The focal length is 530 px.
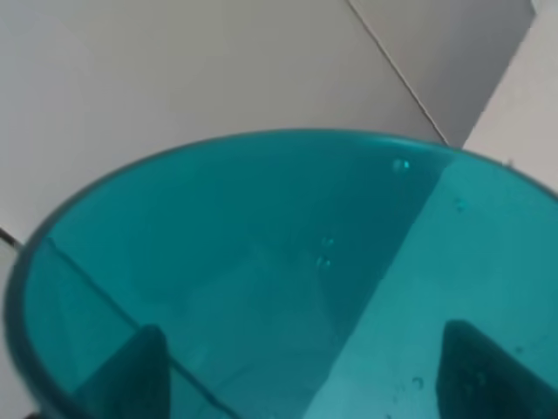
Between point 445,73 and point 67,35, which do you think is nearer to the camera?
point 67,35

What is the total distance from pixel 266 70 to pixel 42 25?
0.192m

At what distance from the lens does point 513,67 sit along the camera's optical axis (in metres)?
0.520

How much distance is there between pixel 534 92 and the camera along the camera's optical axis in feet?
1.552

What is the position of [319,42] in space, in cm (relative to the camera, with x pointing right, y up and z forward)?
(4.0, 16.0, 51.8)

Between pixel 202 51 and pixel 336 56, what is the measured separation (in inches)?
5.51

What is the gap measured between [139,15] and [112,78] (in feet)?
0.182

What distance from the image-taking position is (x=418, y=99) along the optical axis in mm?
588

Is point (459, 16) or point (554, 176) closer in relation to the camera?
point (554, 176)

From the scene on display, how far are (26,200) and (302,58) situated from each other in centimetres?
27.7

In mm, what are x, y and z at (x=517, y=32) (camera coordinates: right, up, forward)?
(271, 197, 605)

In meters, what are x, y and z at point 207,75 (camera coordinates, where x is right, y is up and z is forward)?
(-0.062, 0.117, 0.474)

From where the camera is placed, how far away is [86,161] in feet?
1.465

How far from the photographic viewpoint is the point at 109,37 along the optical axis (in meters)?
0.430

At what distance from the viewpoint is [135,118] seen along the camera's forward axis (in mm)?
456

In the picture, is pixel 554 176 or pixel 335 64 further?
pixel 335 64

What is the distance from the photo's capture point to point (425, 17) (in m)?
0.560

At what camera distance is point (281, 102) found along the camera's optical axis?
51.6 cm

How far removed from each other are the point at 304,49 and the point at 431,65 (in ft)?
0.515

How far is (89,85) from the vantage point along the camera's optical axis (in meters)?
0.433
